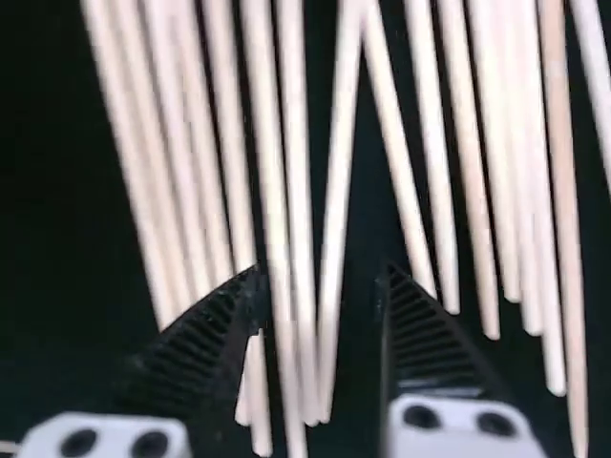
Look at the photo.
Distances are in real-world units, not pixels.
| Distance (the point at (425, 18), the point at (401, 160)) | 1.5 inches |
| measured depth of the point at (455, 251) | 5.6 inches |
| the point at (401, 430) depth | 2.8 inches |
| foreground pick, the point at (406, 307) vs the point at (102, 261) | the point at (406, 307) |
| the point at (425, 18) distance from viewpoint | 4.7 inches |
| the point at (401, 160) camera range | 5.1 inches |
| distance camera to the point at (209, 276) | 5.4 inches |
